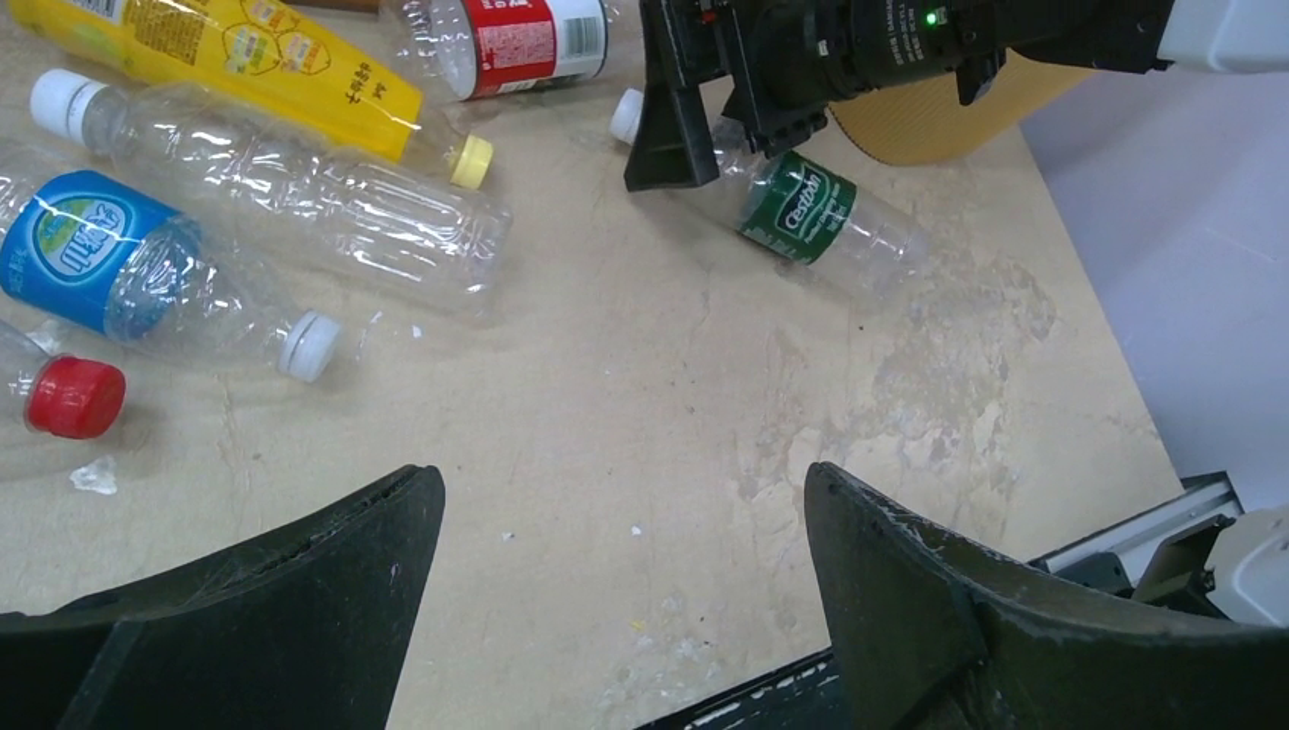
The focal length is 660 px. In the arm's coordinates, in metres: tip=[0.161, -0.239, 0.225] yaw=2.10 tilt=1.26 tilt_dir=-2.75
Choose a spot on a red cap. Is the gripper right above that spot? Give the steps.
Red cap: at (78, 394)
Where the gripper would land: (467, 568)
Gap right in the image ≈ -0.162 m
Gap up in the image ≈ 0.053 m
Image right, in the arm's axes = (cos(yaw), sin(yaw)) = (cos(2.10), sin(2.10)) = (-0.505, 0.863)
Image up, in the arm's axes = (-sin(yaw), cos(yaw)) = (-0.863, -0.505)
Move = gap right × image right + gap up × image up = -0.162 × (-0.505, 0.863) + 0.053 × (-0.863, -0.505) = (0.036, -0.167) m
Target = tip + move = (0.161, -0.239) + (0.036, -0.167) = (0.197, -0.406) m
Distance to move = √(0.036² + (-0.167)²) = 0.171 m
Lined up (within 0.02 m)? 0.171 ≥ 0.02, so no
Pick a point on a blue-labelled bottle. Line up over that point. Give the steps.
Blue-labelled bottle: at (110, 262)
Where the gripper would land: (467, 568)
Gap right in the image ≈ -0.163 m
Gap up in the image ≈ 0.104 m
Image right, in the arm's axes = (cos(yaw), sin(yaw)) = (cos(2.10), sin(2.10)) = (-0.505, 0.863)
Image up, in the arm's axes = (-sin(yaw), cos(yaw)) = (-0.863, -0.505)
Move = gap right × image right + gap up × image up = -0.163 × (-0.505, 0.863) + 0.104 × (-0.863, -0.505) = (-0.007, -0.193) m
Target = tip + move = (0.161, -0.239) + (-0.007, -0.193) = (0.154, -0.432) m
Distance to move = √((-0.007)² + (-0.193)²) = 0.193 m
Lined up to begin with (within 0.02 m)? 0.193 ≥ 0.02, so no
